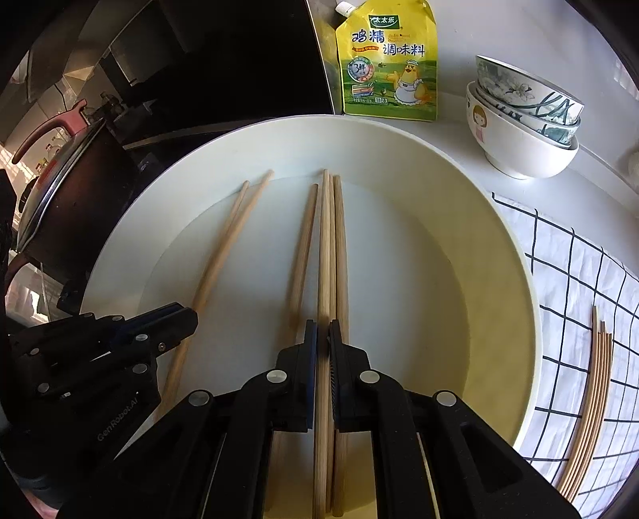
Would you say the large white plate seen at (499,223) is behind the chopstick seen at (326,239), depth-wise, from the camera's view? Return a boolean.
false
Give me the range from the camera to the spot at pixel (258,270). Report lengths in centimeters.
roughly 17 cm
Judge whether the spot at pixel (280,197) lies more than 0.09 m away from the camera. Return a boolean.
true
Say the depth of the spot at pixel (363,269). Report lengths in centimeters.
roughly 15 cm
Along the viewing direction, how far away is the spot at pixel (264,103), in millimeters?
roughly 280 mm
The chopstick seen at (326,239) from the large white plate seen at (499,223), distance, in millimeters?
roughly 105 mm
